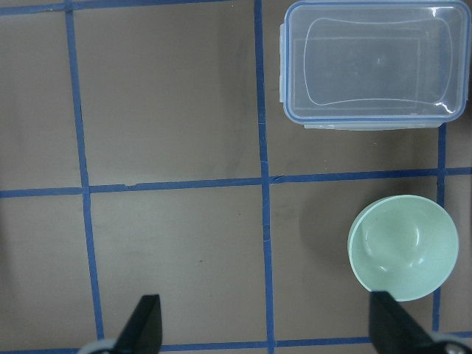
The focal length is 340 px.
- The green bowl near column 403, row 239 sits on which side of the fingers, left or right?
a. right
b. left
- a
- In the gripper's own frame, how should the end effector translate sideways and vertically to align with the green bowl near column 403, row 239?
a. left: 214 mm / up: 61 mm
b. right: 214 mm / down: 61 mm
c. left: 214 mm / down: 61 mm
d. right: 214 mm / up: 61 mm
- b
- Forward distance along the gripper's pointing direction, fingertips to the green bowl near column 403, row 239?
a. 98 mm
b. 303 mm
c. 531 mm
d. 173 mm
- b
